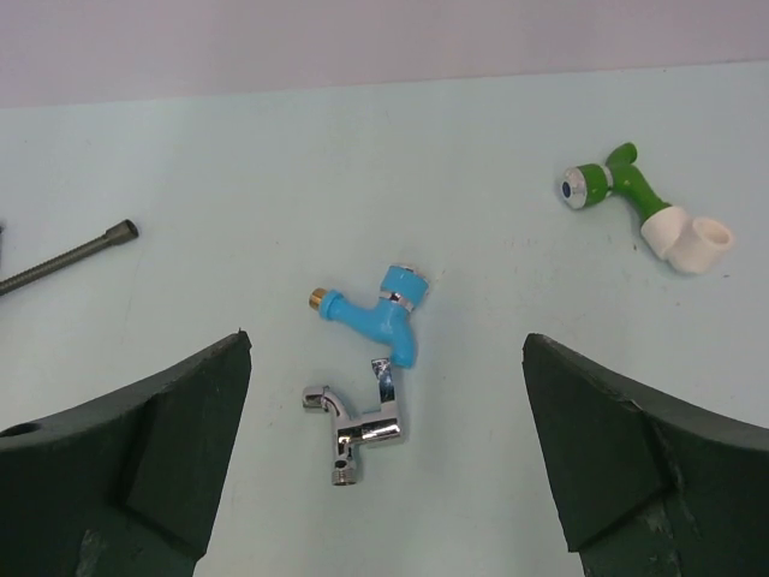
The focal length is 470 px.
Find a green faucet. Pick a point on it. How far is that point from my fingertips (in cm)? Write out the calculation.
Where the fingertips would meet: pixel (385, 344), depth: about 14.9 cm
Green faucet: pixel (692, 243), depth: about 36.5 cm
Forward = object depth - fingertip depth = 36.5 - 14.9 = 21.6 cm
Right of the fingertips: about 23.8 cm
Down from the fingertips: about -5.5 cm
Distance = sqrt(forward^2 + right^2 + down^2) = sqrt(21.6^2 + 23.8^2 + (-5.5)^2) = 32.6 cm
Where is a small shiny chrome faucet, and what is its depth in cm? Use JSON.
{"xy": [373, 427], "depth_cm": 35.6}
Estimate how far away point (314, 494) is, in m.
0.36
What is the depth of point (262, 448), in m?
0.38
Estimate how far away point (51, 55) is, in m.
0.58
